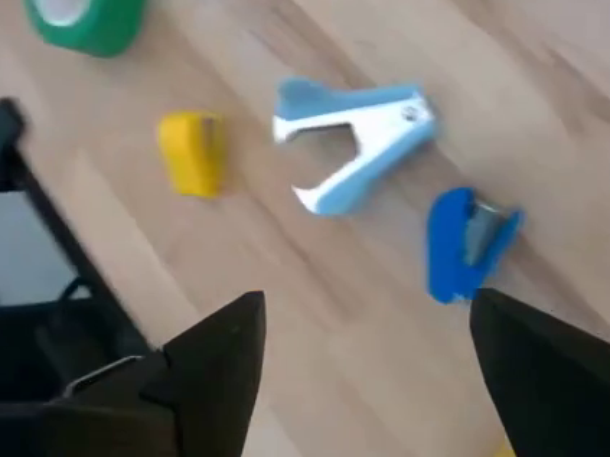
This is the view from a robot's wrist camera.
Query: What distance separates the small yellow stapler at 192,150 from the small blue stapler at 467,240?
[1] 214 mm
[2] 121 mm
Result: [2] 121 mm
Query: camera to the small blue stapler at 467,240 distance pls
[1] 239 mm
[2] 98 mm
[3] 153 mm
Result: [3] 153 mm
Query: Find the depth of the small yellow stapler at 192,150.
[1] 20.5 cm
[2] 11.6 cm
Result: [1] 20.5 cm
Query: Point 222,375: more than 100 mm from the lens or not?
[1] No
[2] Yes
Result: [1] No
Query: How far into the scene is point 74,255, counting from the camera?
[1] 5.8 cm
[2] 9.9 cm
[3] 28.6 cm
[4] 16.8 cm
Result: [3] 28.6 cm
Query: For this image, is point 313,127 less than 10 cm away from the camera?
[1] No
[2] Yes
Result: [1] No
